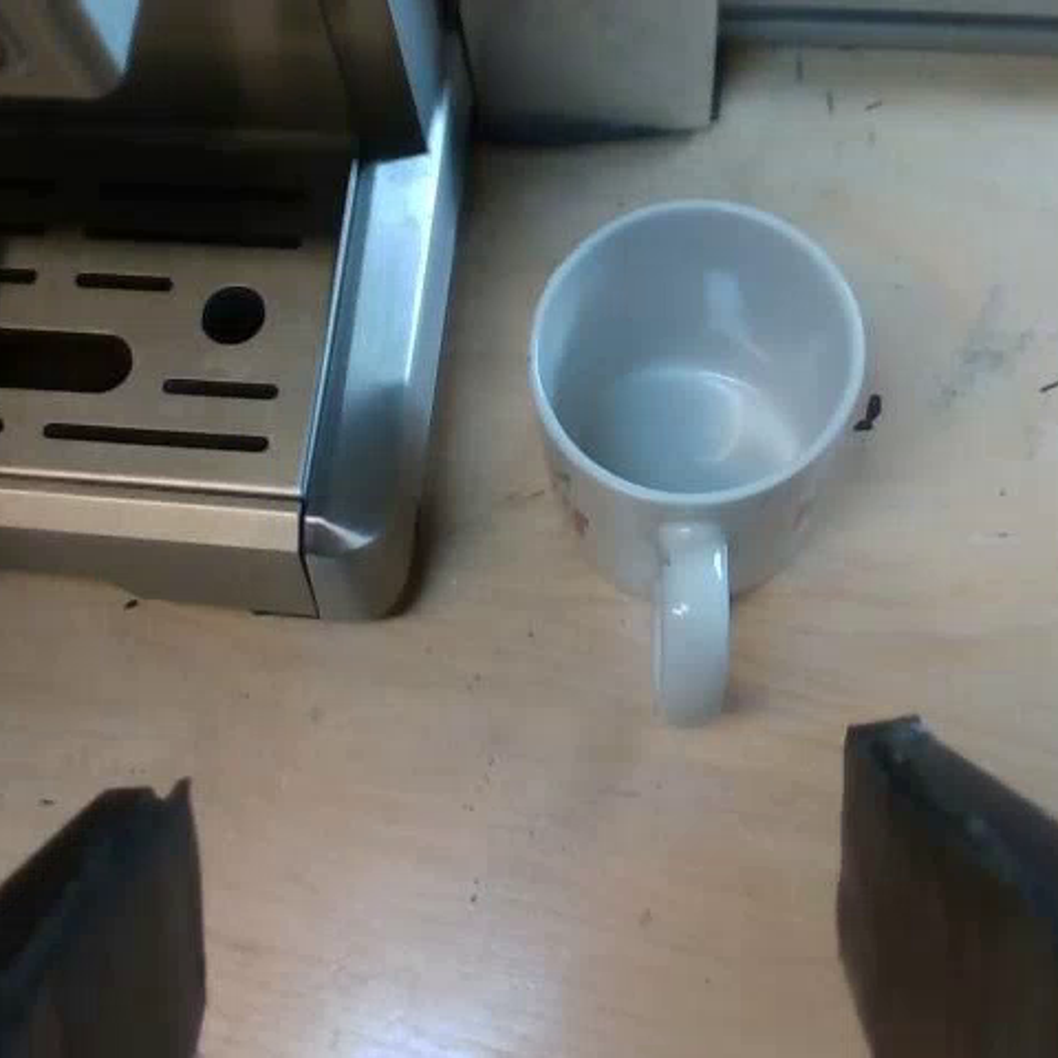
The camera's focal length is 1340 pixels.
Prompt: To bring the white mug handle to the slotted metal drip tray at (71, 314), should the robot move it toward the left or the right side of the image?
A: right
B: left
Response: B: left

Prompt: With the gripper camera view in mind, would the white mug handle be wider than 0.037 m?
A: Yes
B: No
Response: B: No

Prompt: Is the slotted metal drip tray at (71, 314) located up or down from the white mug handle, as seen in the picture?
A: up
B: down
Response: A: up

